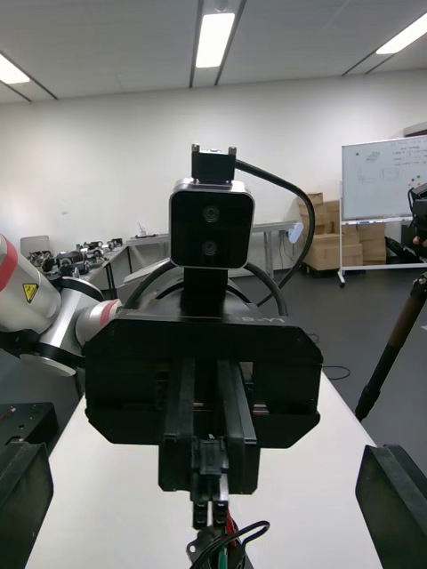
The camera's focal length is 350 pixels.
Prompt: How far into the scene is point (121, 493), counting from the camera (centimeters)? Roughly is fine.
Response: Close to 67 cm.

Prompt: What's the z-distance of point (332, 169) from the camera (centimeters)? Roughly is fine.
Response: Roughly 494 cm from the viewpoint.

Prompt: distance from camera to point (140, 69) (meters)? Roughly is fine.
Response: 3.93 m or so.

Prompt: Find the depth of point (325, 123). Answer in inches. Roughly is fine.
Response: I'd say 190 in.

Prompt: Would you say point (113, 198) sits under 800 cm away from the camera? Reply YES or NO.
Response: YES

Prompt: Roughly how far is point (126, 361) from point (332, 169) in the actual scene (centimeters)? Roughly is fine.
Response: Roughly 537 cm in a straight line.

